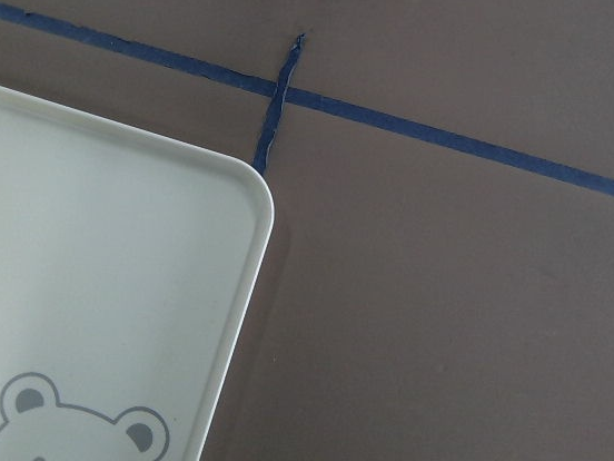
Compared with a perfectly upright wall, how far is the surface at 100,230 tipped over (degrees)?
90°

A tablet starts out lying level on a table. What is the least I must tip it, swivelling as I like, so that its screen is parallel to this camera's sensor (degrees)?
1°

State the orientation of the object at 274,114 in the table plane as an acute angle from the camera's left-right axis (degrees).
74°

